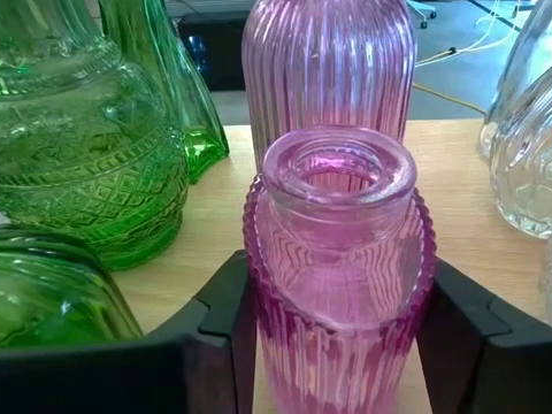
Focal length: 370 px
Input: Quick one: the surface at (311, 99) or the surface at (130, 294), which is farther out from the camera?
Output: surface at (130, 294)
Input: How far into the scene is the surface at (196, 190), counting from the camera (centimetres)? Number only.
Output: 20.0
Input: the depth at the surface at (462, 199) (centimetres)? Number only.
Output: 17.8
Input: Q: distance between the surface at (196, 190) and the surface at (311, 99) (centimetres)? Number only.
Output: 9.6
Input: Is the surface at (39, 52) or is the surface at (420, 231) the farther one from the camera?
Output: surface at (39, 52)
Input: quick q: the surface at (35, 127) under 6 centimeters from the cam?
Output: No.
